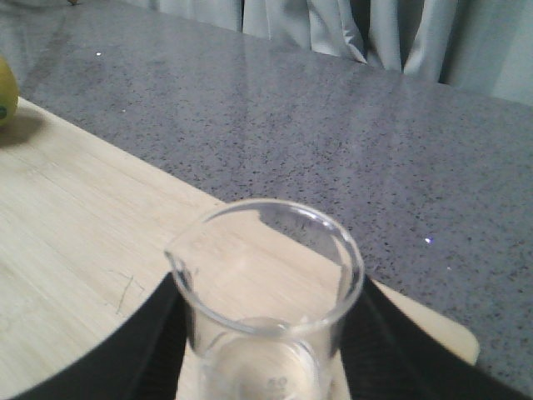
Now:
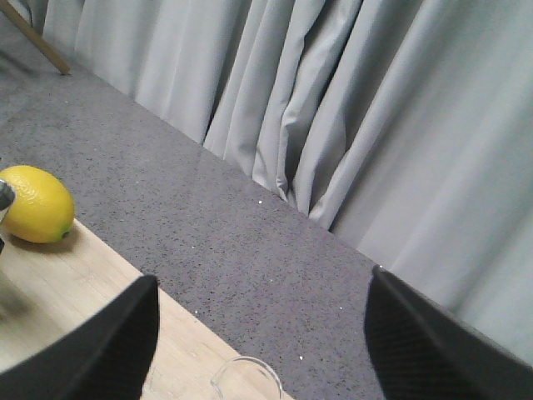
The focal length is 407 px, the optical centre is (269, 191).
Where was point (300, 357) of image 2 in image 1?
[424, 241]
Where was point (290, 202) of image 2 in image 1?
[371, 63]
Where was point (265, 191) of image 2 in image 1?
[332, 58]
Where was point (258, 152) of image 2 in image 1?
[311, 9]
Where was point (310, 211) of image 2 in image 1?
[403, 64]
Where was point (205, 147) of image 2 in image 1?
[245, 32]
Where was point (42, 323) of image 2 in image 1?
out of view
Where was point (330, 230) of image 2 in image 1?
[441, 81]
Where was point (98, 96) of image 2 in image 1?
[112, 13]
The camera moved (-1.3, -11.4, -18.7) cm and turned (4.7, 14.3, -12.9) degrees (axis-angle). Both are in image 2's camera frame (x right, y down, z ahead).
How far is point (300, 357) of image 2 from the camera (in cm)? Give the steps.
Same point in image 1: (424, 241)
Lens distortion: small
Corrected for the turn = (424, 241) rotated by (-4.7, -14.3, 12.9) degrees = (300, 292)
Shift in y = 292 - 357 = -65 px
Pixels from centre = 292 - 191 = 101 px
Depth = (focal length * move down - pixels from centre * move ahead) / shift = (407 * (-11.4) - 101 * (-18.7)) / (-65) = (-4639.8 - (-1888.7)) / (-65) = -2751.1 / (-65) = 42.3 cm
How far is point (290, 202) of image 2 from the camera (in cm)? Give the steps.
Same point in image 1: (371, 63)
Lens distortion: small
Corrected for the turn = (371, 63) rotated by (-4.7, -14.3, 12.9) degrees = (288, 116)
Shift in y = 116 - 202 = -86 px
Pixels from centre = 116 - 191 = -75 px
Depth = (focal length * move down - pixels from centre * move ahead) / shift = (407 * (-11.4) - (-75) * (-18.7)) / (-86) = (-4639.8 - 1402.5) / (-86) = -6042.3 / (-86) = 70.3 cm
